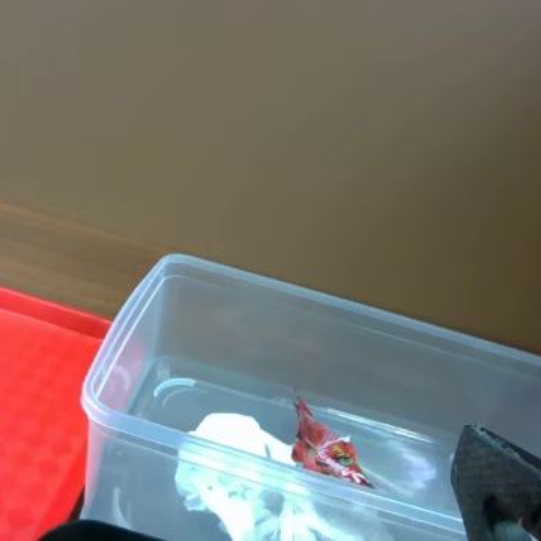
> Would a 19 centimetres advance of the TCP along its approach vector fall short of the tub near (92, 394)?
no
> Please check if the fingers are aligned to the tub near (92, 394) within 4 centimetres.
no
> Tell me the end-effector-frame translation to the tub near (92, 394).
5.8 centimetres left, 7.2 centimetres down, 10.4 centimetres forward
